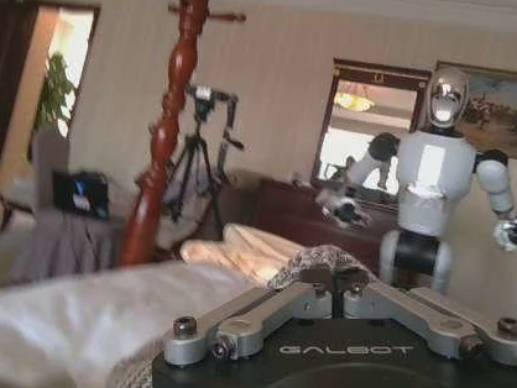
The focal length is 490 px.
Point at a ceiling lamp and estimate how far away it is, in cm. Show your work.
Pixel: (354, 99)
Opposite edges: (336, 92), (372, 101)
Span in pixels = sqrt((372 - 336)**2 + (101 - 92)**2) = 37 px
True span ~ 28.4 cm
Depth = focal length * true span / span in pixels = 490 * 28.4 / 37 = 376.1 cm
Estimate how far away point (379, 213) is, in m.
3.19
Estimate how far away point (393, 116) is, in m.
3.59
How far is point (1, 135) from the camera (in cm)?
473.4
